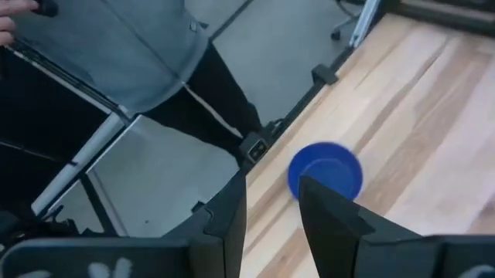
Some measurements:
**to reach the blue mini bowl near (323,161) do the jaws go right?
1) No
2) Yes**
2

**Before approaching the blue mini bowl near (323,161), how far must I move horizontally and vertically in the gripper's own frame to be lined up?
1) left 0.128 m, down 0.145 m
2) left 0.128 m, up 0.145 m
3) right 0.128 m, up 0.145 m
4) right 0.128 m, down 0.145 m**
4

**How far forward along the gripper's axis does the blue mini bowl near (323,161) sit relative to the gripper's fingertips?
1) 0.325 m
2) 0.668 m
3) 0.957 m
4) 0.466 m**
1

